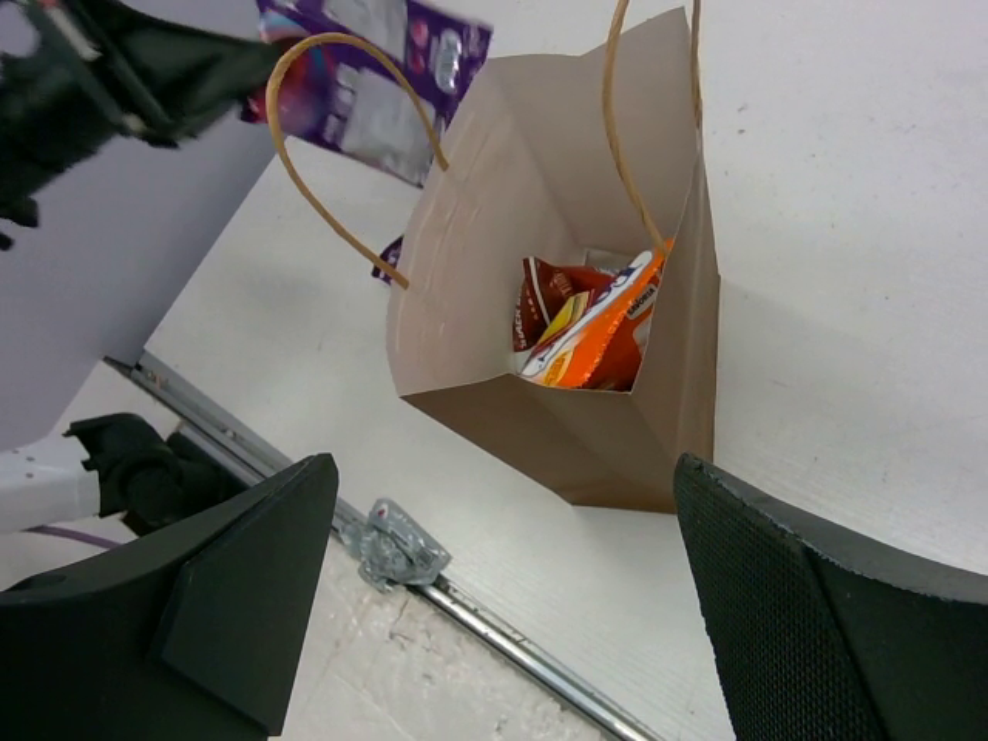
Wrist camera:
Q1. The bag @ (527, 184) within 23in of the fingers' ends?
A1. yes

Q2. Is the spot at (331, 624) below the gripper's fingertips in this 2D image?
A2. yes

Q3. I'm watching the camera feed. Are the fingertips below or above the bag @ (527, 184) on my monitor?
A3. below

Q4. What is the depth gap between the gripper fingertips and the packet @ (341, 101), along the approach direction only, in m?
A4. 0.293m

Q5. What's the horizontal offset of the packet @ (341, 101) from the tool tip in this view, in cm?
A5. 10.2cm to the left

